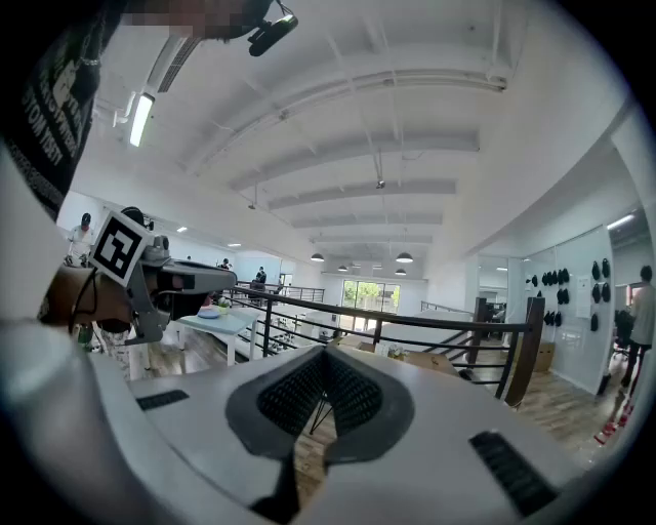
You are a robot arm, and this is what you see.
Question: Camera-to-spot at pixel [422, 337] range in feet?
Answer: 7.7 ft

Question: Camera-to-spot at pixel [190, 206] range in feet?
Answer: 10.6 ft

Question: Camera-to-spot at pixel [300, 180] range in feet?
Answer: 12.2 ft

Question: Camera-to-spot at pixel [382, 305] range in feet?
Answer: 21.2 ft

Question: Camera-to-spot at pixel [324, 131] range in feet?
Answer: 7.1 ft

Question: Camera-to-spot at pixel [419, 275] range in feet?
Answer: 20.2 ft

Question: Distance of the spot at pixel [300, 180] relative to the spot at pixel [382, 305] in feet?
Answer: 18.7 ft

